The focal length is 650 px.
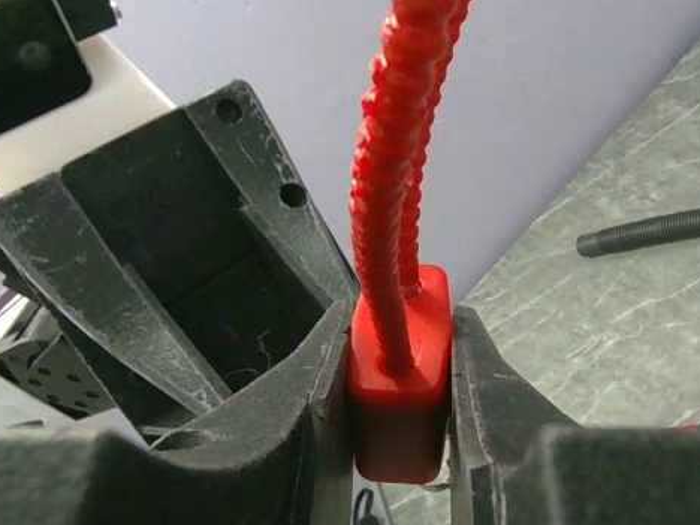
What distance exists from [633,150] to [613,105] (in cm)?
9.4

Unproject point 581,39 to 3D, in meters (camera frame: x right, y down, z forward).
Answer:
(0.279, -0.270, 0.746)

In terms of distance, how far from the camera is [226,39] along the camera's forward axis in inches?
27.01

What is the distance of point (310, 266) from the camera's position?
0.183m

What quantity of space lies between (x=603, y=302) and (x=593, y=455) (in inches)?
24.69

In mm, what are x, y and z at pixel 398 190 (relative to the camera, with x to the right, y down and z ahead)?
(6, -9, 81)

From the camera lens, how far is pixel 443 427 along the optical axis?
0.114m

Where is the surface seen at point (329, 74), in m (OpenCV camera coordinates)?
(-0.021, -0.208, 0.715)

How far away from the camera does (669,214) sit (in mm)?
589

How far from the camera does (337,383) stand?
11.0cm

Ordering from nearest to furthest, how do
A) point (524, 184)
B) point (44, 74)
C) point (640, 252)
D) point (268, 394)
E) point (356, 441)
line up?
point (268, 394) < point (356, 441) < point (44, 74) < point (640, 252) < point (524, 184)

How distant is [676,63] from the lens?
29.59 inches

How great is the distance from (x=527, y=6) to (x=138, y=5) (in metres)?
0.419

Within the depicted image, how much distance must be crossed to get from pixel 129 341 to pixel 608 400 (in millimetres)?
477

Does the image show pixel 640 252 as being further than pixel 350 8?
No

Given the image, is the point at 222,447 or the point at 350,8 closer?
the point at 222,447

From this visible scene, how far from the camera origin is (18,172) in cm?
19.9

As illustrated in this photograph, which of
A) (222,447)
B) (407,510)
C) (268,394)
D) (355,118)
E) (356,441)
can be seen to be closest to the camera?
(222,447)

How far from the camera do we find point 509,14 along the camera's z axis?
72.1 cm

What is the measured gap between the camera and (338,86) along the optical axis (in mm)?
723

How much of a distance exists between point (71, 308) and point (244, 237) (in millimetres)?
51

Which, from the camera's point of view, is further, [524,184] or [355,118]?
[524,184]

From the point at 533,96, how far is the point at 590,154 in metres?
0.114
